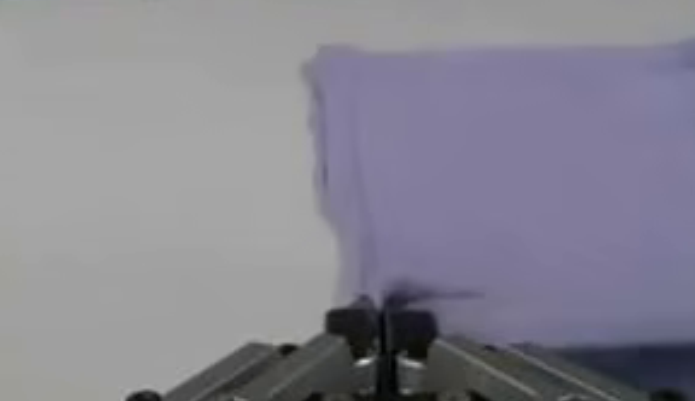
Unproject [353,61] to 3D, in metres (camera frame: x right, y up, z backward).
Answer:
(0.004, 0.104, -0.586)

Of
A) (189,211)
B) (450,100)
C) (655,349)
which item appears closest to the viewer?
(655,349)

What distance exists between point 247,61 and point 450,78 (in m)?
0.15

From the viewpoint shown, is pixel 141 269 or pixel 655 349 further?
pixel 141 269

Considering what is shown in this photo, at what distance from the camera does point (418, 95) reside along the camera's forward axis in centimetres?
54.6

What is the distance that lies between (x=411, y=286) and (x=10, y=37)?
0.43 metres

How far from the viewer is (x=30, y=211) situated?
454 millimetres

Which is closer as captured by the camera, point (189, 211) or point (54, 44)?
point (189, 211)

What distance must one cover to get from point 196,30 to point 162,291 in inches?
12.14

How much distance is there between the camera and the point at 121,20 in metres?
0.66

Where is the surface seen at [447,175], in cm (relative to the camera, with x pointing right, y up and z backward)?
(5.9, 1.6, -47.4)

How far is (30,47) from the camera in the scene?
0.62m

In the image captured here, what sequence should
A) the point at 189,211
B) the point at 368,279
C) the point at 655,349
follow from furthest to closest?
the point at 189,211
the point at 368,279
the point at 655,349

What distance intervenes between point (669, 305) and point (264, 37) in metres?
0.38

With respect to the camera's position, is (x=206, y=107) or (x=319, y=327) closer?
(x=319, y=327)

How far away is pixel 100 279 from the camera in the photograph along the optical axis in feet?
1.34

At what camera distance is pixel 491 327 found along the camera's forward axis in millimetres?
370

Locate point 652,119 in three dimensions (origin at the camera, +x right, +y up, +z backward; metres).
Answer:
(0.198, 0.053, -0.519)

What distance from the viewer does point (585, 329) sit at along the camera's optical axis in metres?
0.37

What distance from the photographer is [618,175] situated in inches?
18.57

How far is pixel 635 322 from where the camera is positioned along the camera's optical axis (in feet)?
1.23

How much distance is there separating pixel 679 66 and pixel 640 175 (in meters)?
0.15

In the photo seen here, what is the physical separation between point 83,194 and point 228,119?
0.370ft
